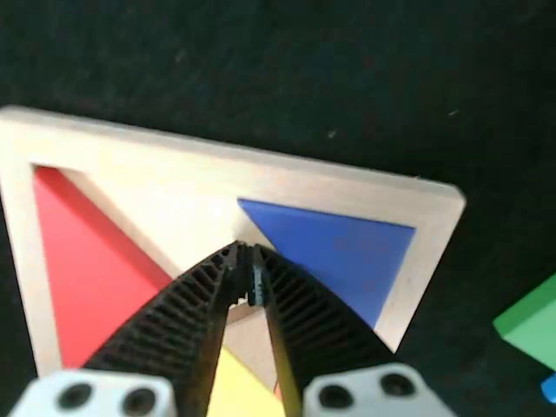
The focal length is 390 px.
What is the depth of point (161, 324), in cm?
9.4
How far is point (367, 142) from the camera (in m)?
0.106
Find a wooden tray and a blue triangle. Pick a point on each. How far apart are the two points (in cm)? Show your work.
Wooden tray: pixel (261, 166), depth ≈ 10.7 cm
Blue triangle: pixel (339, 252), depth ≈ 11.9 cm
Offset in the image plane ≈ 3.4 cm
Depth offset = 11.9 − 10.7 = 1.2 cm
Distance = √(offset in the image plane² + depth offset²) = √(3.4² + 1.2²) = 3.6 cm
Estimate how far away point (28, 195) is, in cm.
11.3
